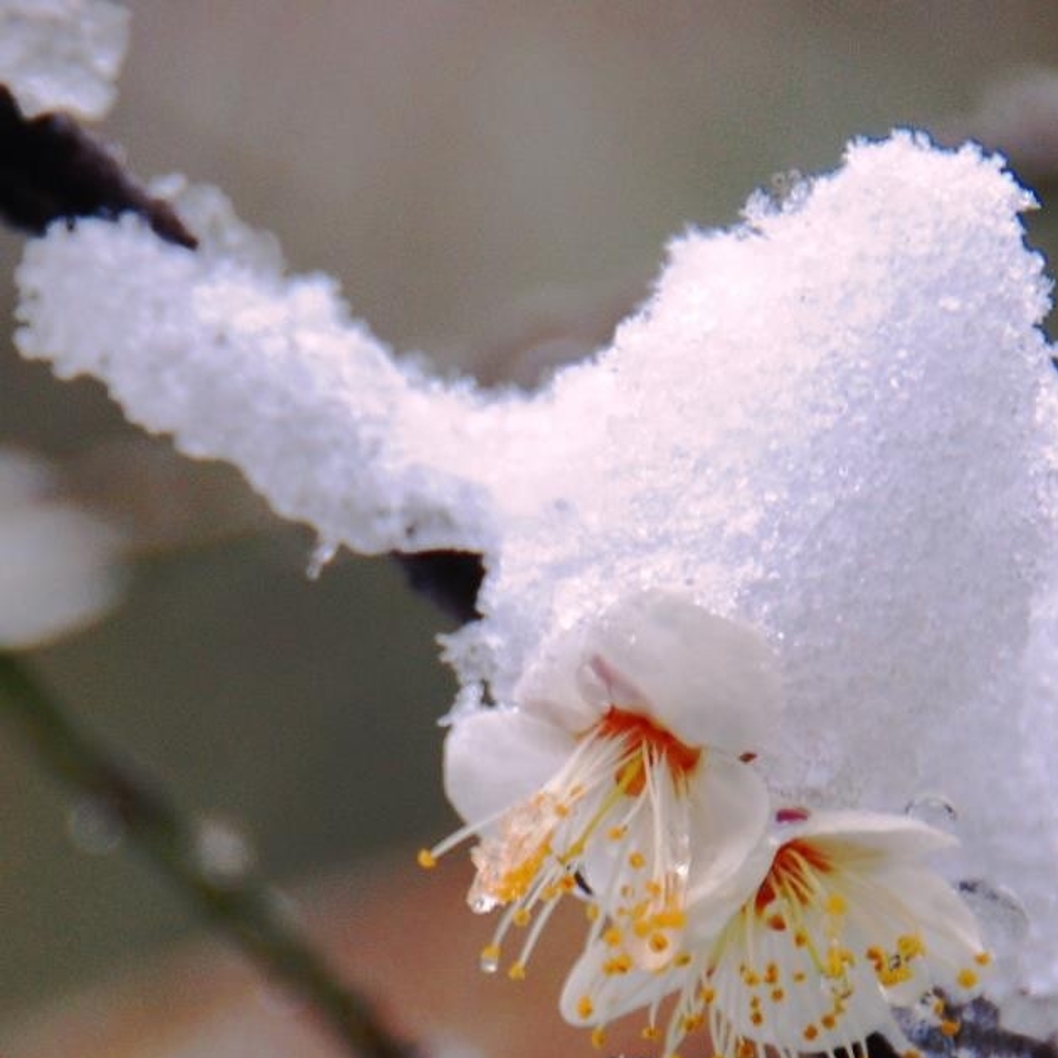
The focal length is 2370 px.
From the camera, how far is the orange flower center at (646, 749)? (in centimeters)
14.0 cm.

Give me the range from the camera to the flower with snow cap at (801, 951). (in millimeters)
144 mm.

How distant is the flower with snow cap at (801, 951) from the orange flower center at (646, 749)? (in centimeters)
1.6 cm.

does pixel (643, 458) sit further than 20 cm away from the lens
No.

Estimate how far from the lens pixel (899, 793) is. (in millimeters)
138 mm.

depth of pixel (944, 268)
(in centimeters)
13.2 cm.

